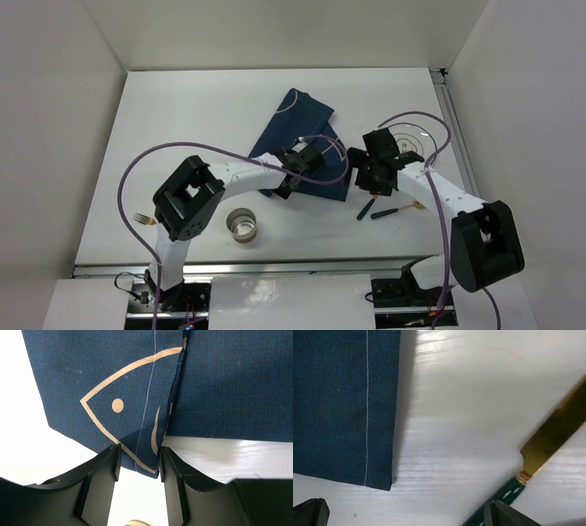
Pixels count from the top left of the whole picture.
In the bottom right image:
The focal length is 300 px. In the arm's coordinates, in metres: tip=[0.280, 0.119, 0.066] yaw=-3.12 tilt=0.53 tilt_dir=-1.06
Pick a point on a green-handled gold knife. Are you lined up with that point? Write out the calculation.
Green-handled gold knife: pixel (540, 458)
Where the gripper would land: (429, 466)
Error right in the picture ~ 0.065 m
Error up in the picture ~ 0.013 m
Picture right, in the arm's axes = (cos(yaw), sin(yaw)) = (cos(-3.12), sin(-3.12)) = (-1.000, -0.022)
Picture up, in the arm's axes = (-sin(yaw), cos(yaw)) = (0.022, -1.000)
Move = error right * picture right + error up * picture up = 0.065 * (-1.000, -0.022) + 0.013 * (0.022, -1.000) = (-0.065, -0.014) m
Goal = tip + move = (0.280, 0.119) + (-0.065, -0.014) = (0.215, 0.105) m
Distance to move = sqrt((-0.065)**2 + (-0.014)**2) = 0.066 m
Lined up (within 0.02 m)? 0.066 >= 0.02, so no
